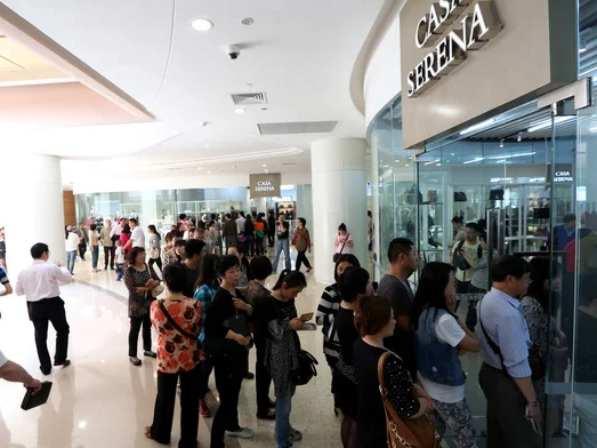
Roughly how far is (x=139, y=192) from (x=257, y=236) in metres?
10.6

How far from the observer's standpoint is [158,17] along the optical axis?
353cm

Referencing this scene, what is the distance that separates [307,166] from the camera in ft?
59.5

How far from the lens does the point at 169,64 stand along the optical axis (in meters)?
4.69

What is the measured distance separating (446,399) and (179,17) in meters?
3.78

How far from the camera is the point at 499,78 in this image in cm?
212

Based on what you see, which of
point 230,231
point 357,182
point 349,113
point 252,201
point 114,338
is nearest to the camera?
point 114,338

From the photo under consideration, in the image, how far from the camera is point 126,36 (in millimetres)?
3863

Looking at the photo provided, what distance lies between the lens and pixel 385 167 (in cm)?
568

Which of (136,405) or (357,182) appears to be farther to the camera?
(357,182)

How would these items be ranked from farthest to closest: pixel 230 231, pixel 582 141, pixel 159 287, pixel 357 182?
1. pixel 230 231
2. pixel 357 182
3. pixel 159 287
4. pixel 582 141

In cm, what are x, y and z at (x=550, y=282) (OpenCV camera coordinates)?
(126, 29, 199)

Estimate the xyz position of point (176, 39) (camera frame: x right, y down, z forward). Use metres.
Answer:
(-1.27, -1.91, 4.01)

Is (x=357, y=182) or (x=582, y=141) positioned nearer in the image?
(x=582, y=141)

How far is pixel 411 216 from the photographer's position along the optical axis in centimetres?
442

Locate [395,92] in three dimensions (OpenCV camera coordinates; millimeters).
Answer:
(1000, -1364, 4062)

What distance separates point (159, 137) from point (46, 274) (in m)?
5.58

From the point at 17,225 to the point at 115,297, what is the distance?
3.57 metres

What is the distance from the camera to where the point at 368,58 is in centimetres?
492

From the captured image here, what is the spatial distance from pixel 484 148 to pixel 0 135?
9.52 meters

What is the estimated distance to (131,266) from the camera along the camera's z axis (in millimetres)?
4926

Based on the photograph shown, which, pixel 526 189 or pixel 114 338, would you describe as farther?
pixel 114 338

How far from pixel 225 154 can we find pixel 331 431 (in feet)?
38.2
